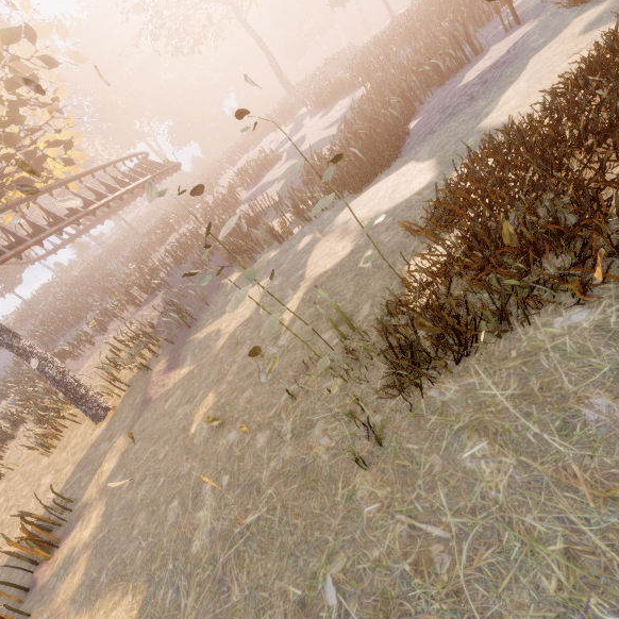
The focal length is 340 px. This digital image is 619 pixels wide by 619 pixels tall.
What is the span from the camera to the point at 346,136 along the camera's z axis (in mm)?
15640

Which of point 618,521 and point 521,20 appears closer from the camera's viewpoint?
point 618,521

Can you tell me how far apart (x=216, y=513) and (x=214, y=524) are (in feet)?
0.50

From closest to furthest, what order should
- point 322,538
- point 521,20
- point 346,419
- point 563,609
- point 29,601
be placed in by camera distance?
point 563,609 → point 322,538 → point 346,419 → point 29,601 → point 521,20

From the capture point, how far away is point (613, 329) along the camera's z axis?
2683 millimetres

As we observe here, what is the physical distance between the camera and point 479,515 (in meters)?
2.50

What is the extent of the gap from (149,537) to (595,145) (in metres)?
8.20

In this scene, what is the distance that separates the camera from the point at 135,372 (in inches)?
534

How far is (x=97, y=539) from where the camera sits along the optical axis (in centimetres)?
686

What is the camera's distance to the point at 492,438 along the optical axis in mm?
2776

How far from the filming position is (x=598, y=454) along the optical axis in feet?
7.39

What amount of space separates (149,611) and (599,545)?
4956 millimetres

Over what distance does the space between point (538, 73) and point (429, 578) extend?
9.36 metres

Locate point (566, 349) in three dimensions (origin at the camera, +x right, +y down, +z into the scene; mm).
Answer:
(2109, 328, 2833)

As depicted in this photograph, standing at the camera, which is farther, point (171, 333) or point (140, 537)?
point (171, 333)

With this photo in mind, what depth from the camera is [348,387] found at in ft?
14.6

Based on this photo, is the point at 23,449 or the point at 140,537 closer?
the point at 140,537

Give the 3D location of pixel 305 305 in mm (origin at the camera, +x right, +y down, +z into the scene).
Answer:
(-88, -81, 7390)

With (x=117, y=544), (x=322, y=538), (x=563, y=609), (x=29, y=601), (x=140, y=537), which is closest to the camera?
(x=563, y=609)

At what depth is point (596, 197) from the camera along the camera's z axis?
3.36 m

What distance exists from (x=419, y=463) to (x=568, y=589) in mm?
1229

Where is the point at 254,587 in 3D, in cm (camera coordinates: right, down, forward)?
(-56, 281, 342)

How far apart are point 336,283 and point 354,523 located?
4657 mm
